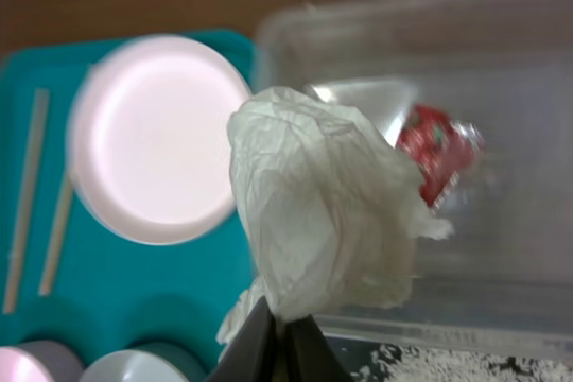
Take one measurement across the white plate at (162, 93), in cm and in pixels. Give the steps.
True span ≈ 18.3 cm
Edge pixels: (141, 242), (170, 36)
Apparent span = √((170 − 141)² + (242 − 36)²) = 208 px
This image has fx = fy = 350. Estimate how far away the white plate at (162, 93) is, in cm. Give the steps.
Depth = focal length × true span ÷ apparent span = 350 × 18.3 ÷ 208 = 30.8 cm
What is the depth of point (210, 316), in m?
0.313
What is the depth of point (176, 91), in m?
0.312
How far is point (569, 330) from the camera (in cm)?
24.6
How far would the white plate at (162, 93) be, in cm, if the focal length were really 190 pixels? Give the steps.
Depth = focal length × true span ÷ apparent span = 190 × 18.3 ÷ 208 = 16.7 cm
